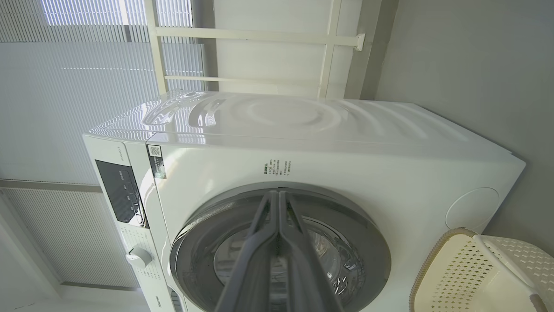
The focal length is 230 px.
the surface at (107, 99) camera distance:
50.3 in.
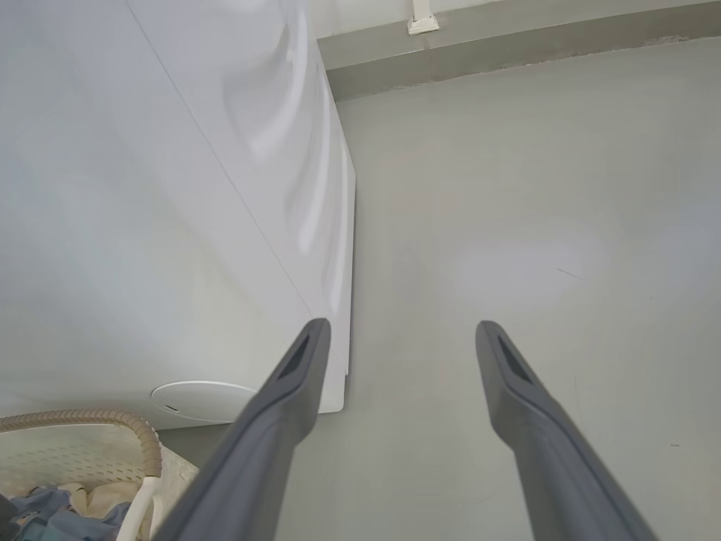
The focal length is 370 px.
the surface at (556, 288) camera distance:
16.9 in.
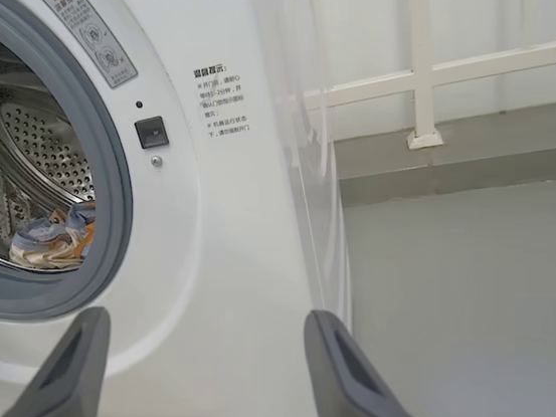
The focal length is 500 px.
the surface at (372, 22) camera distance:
40.9 in.
